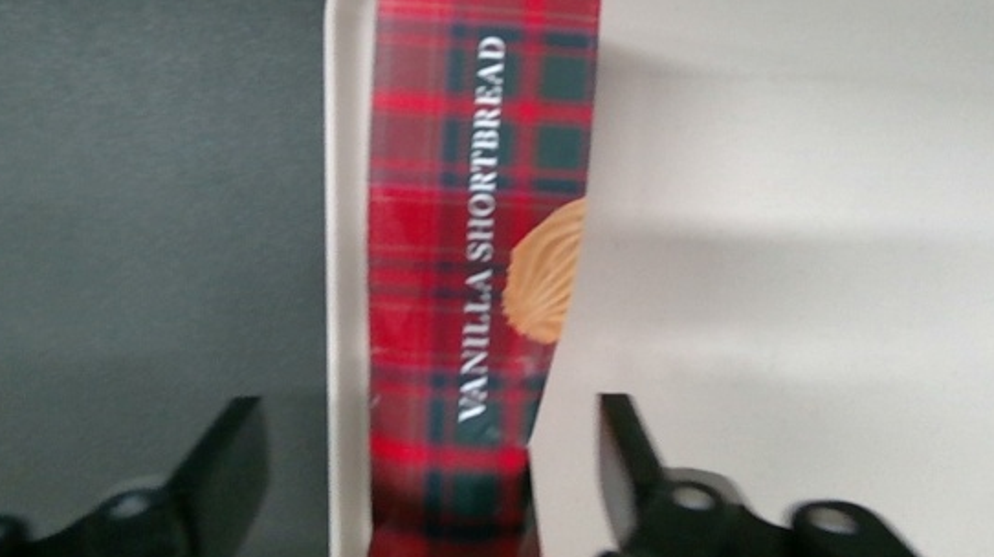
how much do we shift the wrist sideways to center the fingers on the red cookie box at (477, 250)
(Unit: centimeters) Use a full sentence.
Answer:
To line the gripper up with the red cookie box at (477, 250), it needs to move 1.2 cm to the right.
